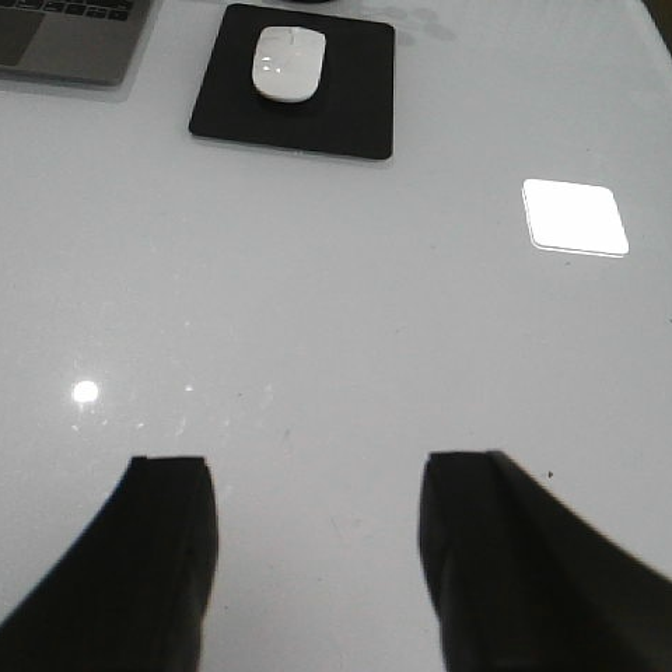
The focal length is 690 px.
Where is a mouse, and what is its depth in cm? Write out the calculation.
Location: (289, 55)
Opposite edges: (254, 59), (321, 68)
Span in the image = √((321 − 254)² + (68 − 59)²) = 68 px
Actual span ≈ 5.6 cm
Distance from the camera = focal length × actual span / span in the image = 690 × 5.6 / 68 = 56.8 cm
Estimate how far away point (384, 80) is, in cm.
61.2
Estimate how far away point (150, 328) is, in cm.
42.6
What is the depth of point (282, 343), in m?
0.429
